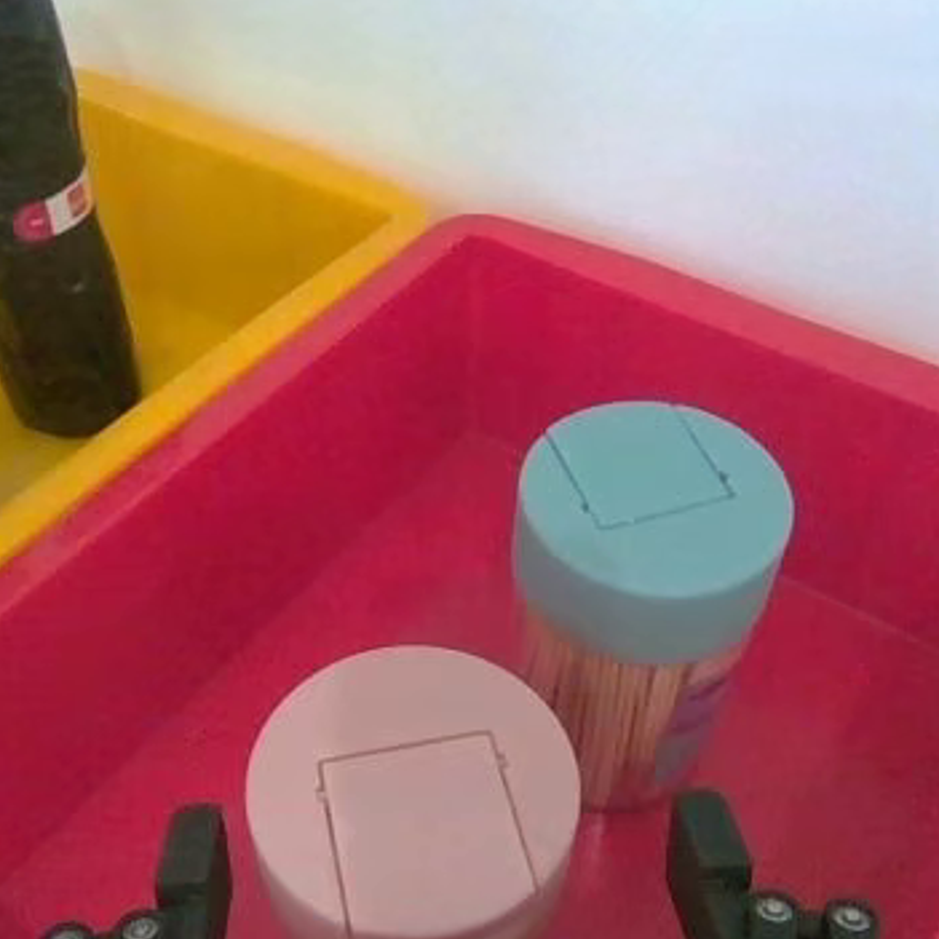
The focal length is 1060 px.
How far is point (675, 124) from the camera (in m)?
0.240
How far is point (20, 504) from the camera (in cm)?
21.0
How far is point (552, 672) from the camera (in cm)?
20.5
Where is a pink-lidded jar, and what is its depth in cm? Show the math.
Pixel: (413, 793)
Edge pixels: (265, 881), (576, 810)
Apparent span = sqrt((576 - 265)**2 + (881 - 810)**2) = 319 px
Real span ~ 4.3 cm
Distance from the camera = focal length * real span / apparent span = 1060 * 4.3 / 319 = 14.3 cm
